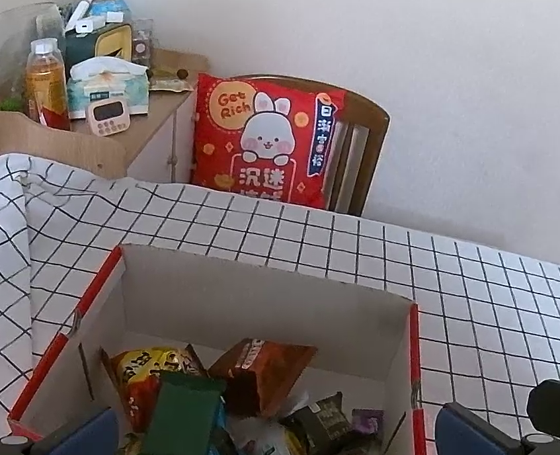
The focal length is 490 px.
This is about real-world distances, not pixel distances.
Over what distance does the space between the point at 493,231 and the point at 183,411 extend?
1288 millimetres

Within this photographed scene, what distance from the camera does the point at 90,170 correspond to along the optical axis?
0.734 metres

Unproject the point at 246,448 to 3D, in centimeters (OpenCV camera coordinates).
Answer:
(-2.7, 17.8, 37.3)

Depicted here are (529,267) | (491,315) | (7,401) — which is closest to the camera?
(7,401)

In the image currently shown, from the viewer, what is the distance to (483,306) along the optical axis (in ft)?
1.967

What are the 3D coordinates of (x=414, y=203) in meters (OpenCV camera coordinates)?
(0.383, -0.074, 1.385)

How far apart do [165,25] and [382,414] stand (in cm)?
110.5

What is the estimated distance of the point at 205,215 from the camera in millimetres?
686

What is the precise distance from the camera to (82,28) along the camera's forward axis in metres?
0.939

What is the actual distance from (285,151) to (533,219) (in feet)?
2.584

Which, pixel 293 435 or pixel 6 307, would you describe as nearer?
pixel 293 435

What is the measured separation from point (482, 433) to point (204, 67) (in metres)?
1.215

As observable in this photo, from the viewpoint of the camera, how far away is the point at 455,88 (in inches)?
47.26

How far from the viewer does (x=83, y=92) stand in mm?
831

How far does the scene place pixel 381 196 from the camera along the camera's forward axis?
4.545ft

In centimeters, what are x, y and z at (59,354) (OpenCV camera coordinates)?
(-16.2, 8.9, 32.8)

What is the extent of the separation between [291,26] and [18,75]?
684 mm

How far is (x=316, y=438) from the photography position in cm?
32.2

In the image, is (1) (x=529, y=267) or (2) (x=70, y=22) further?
(2) (x=70, y=22)

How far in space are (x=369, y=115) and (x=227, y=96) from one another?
34.5 centimetres

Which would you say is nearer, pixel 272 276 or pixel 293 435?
pixel 293 435

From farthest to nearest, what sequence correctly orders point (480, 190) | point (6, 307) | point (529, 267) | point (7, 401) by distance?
1. point (480, 190)
2. point (529, 267)
3. point (6, 307)
4. point (7, 401)

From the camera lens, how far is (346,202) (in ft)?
4.344
